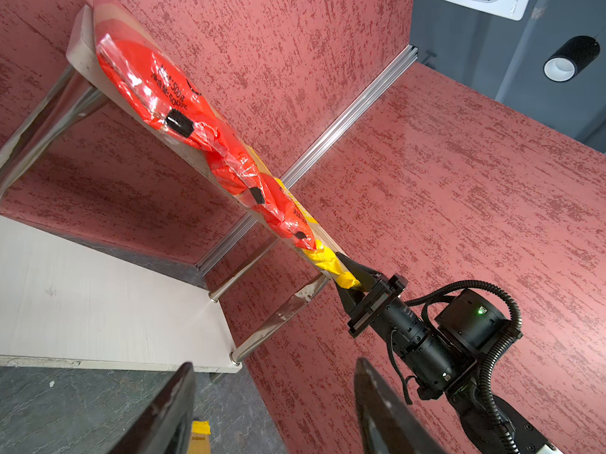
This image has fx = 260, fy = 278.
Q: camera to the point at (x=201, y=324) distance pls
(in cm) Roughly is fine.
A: About 54 cm
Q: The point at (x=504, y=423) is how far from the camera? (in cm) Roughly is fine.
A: About 30 cm
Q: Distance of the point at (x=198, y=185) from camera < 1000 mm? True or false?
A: True
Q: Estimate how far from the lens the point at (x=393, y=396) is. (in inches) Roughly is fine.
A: About 3 in
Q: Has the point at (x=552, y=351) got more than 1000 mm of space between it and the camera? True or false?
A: False
